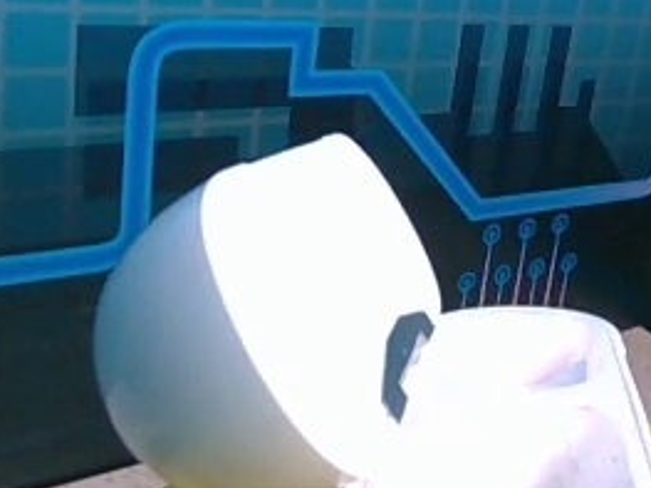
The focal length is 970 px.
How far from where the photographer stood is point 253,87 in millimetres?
612

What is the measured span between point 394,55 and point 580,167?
0.221m

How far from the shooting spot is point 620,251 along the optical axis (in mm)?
850

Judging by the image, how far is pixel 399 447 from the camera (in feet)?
0.237

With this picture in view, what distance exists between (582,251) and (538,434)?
0.780 metres

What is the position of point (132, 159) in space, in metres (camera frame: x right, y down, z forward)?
(-0.111, -0.051, 0.595)

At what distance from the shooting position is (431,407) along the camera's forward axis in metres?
0.075

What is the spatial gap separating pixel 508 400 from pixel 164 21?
1.719 feet

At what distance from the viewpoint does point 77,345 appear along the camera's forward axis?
628mm

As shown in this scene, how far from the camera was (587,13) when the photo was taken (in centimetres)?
71.8

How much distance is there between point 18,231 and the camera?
0.581 metres

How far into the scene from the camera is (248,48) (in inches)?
23.62

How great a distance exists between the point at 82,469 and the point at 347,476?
630 millimetres

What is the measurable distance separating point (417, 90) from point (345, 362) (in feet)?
2.014

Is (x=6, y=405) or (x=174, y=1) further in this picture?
(x=6, y=405)

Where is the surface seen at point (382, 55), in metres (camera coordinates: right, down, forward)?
(0.039, -0.127, 0.647)

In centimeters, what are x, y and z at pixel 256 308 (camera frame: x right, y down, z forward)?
(-0.4, 0.4, 6.7)

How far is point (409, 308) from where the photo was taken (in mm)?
86
